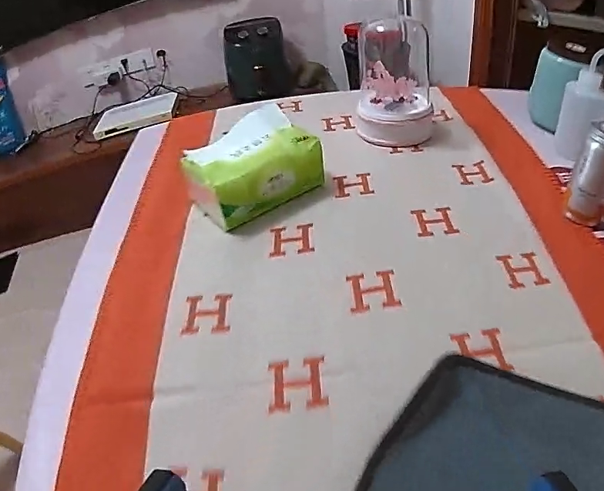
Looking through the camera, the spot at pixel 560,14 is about 132 cm away.
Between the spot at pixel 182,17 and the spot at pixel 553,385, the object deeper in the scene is the spot at pixel 182,17.
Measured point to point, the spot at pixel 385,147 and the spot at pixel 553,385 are 39 cm apart.
